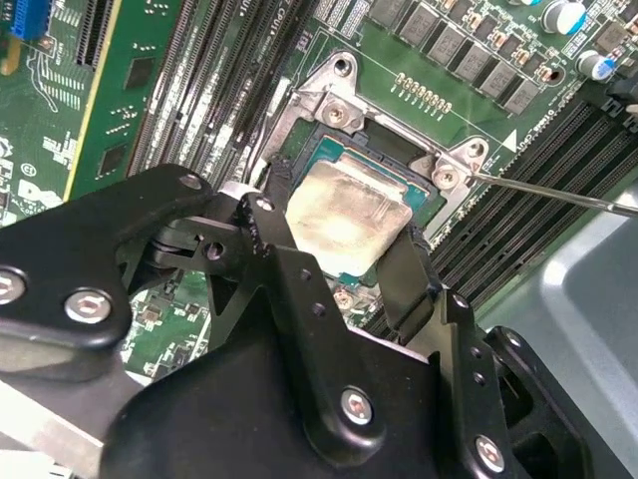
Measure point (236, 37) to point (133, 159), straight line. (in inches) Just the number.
2.2

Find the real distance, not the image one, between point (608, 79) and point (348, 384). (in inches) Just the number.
4.9

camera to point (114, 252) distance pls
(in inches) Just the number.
2.8

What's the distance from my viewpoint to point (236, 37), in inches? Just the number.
4.7

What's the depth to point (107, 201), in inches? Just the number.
3.2

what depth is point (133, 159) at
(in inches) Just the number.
5.5

